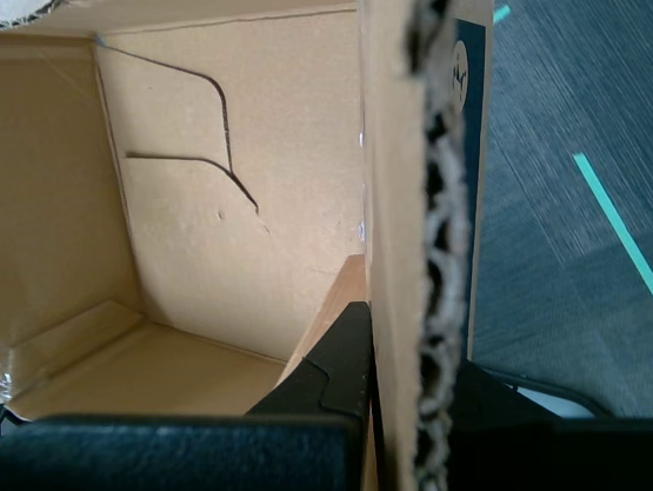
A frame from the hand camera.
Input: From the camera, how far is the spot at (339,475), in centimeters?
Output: Around 3.6 cm.
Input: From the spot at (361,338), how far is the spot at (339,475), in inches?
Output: About 1.9 in apart.
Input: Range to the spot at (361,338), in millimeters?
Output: Depth: 84 mm.
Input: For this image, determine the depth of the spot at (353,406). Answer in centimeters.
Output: The spot at (353,406) sits about 6.0 cm away.
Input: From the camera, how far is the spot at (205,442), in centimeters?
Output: I'd estimate 3.5 cm.
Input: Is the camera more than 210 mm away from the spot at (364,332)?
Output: no
